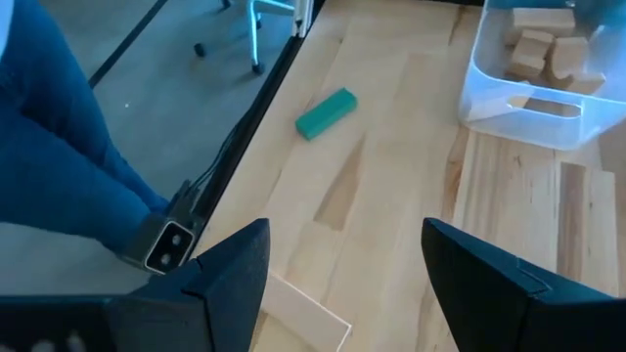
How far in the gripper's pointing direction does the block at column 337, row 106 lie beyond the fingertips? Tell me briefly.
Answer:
Something like 10.5 inches.
